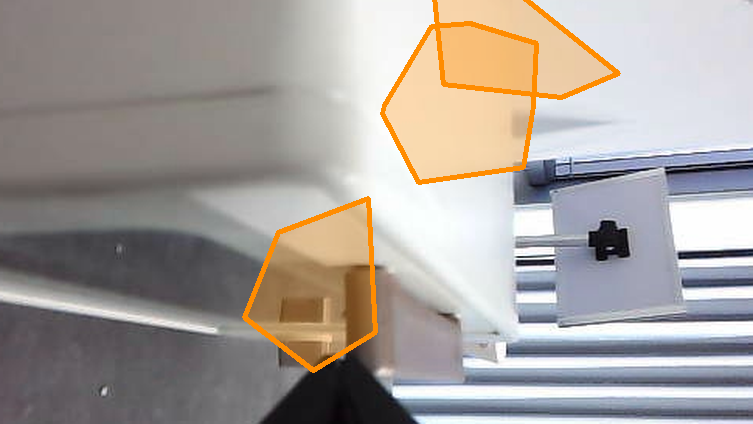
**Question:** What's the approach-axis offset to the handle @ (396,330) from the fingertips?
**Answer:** around 0.052m

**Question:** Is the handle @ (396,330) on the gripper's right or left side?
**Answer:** right

